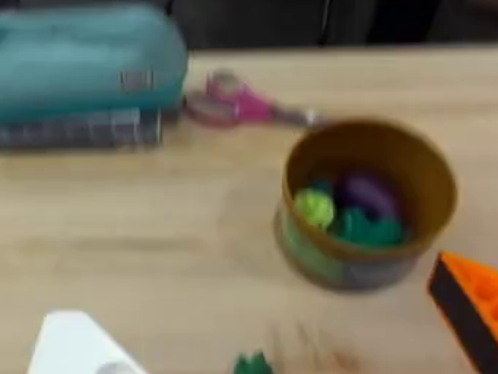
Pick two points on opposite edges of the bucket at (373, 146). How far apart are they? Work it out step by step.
True span ≈ 14.9 cm
Edge pixels: (352, 288), (382, 120)
Span in the image = sqrt((382 - 352)^2 + (288 - 120)^2) = 171 px
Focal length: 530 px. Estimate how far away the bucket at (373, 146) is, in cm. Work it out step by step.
Distance = focal length * true span / span in the image = 530 * 14.9 / 171 = 46.2 cm
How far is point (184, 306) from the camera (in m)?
0.49
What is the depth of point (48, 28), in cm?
51.0
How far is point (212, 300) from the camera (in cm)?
49.1
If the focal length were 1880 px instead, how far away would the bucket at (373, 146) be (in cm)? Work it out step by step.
Distance = focal length * true span / span in the image = 1880 * 14.9 / 171 = 163.8 cm
